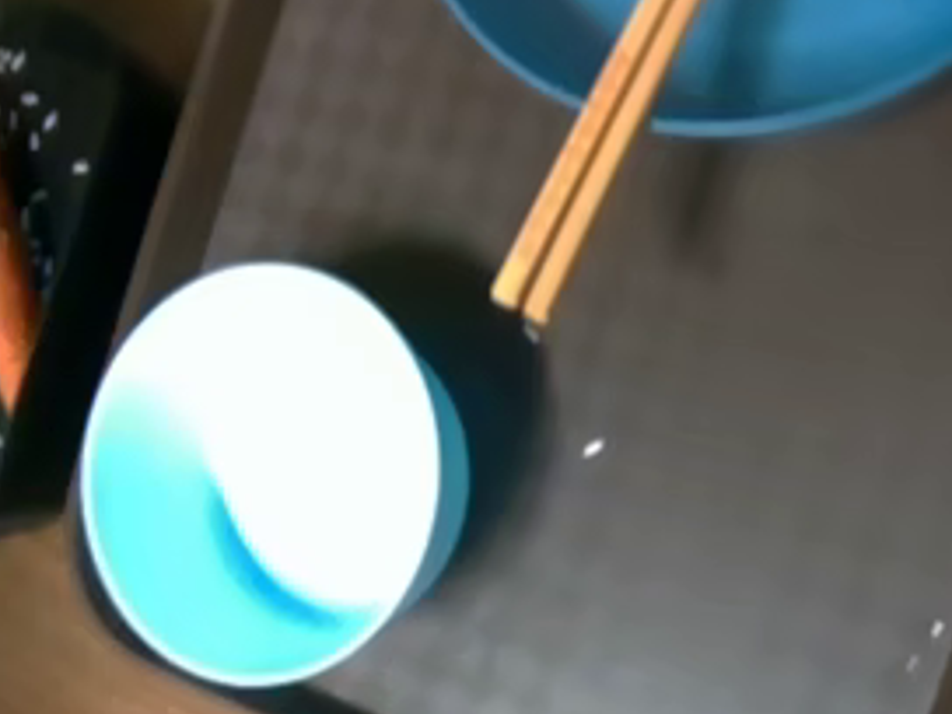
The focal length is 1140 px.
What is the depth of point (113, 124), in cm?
36.6
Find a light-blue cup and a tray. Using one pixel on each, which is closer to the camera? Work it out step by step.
Light-blue cup: at (278, 446), depth ≈ 37.4 cm
Tray: at (691, 680), depth ≈ 33.0 cm
Depths: 33.0 < 37.4
Answer: tray
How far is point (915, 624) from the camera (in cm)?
31.1
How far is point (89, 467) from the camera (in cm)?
34.3
